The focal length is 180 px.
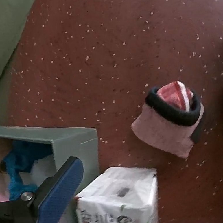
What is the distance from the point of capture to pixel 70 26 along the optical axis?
23.3 cm

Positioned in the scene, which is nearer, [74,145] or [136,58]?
[74,145]

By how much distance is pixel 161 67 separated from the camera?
0.642 feet

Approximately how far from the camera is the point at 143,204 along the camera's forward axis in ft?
0.375

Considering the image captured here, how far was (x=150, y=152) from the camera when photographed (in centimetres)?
20.0

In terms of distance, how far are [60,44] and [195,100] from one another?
0.641 ft

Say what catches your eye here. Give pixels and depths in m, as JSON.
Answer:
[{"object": "grey-green box", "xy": [39, 141], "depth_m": 0.130}, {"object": "round red table", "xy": [111, 39], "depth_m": 0.215}]

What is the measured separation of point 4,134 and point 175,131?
0.530 ft

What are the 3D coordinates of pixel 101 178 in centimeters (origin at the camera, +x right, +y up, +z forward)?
(-1.3, -6.8, 17.4)

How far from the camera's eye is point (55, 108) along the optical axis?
238 millimetres

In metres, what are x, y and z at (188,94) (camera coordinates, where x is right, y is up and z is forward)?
(0.075, 0.016, 0.162)

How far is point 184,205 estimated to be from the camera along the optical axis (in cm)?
18.7

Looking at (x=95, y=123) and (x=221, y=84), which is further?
(x=95, y=123)

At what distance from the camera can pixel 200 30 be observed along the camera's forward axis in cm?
18.2

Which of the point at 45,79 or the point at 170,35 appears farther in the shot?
the point at 45,79

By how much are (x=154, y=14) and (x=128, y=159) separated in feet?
0.604

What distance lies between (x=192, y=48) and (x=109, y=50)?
103 millimetres

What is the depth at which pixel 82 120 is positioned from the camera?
226 mm
